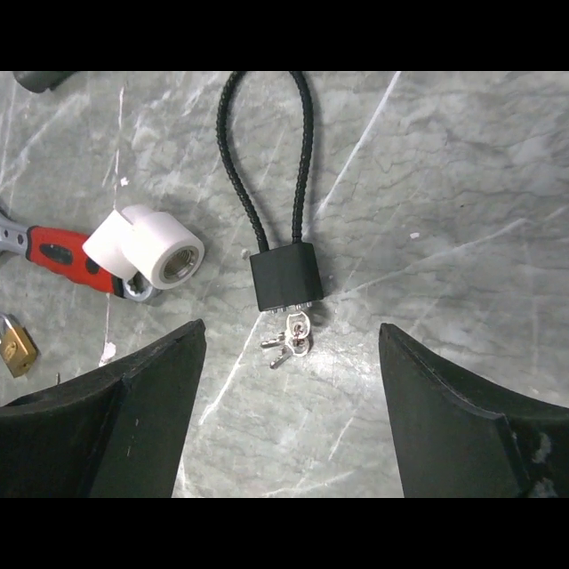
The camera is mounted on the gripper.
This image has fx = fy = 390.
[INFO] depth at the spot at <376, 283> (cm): 19
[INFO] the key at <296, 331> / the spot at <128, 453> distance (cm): 13
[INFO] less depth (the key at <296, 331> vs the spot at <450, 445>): spot at <450, 445>
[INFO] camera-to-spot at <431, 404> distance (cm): 8
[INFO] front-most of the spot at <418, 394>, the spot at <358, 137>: spot at <418, 394>
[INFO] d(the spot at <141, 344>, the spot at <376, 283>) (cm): 18
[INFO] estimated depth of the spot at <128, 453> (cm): 9
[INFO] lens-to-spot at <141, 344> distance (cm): 28
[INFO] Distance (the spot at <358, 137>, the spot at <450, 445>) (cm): 16
